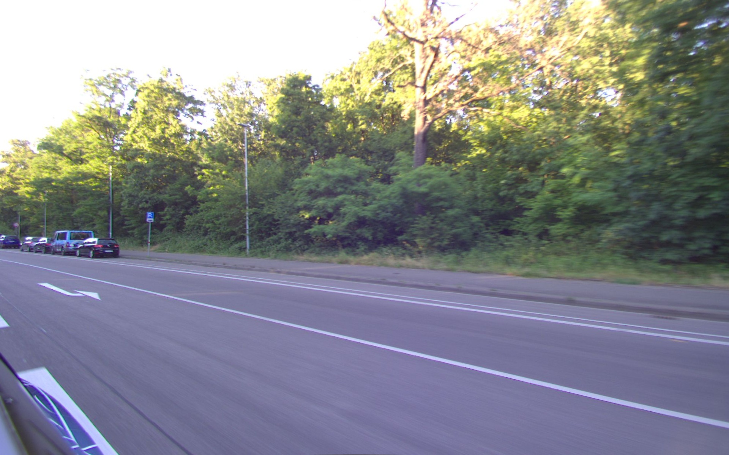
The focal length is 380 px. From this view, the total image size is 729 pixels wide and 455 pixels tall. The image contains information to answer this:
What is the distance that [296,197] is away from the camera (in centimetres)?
2317

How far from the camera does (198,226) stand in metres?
31.6

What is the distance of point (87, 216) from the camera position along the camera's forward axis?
47526 mm

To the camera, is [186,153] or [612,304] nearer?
[612,304]

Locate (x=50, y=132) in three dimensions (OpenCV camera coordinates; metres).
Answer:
(-47.68, -14.07, 58.58)

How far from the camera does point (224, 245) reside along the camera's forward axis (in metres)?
29.1

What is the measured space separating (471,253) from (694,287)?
805 cm

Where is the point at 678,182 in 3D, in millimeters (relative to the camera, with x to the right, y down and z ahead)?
(12113, -1626, 14354)

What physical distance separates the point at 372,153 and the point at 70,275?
71.6 feet

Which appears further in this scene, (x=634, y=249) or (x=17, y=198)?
(x=17, y=198)

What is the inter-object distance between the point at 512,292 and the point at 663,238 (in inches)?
241

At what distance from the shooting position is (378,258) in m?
18.3

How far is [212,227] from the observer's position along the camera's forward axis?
29375 mm

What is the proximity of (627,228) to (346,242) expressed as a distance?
1342cm

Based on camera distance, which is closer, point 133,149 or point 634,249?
point 634,249

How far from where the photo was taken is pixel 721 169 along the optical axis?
11.8 m

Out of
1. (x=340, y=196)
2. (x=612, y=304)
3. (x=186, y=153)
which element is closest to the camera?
(x=612, y=304)

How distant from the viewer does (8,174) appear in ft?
242

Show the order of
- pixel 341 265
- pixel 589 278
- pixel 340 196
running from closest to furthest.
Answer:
pixel 589 278
pixel 341 265
pixel 340 196

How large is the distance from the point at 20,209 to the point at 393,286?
87.0 m

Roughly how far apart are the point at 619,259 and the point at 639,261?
0.74m

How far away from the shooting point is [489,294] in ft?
35.3

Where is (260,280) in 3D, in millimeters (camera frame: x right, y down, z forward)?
(-3611, 1943, 13859)
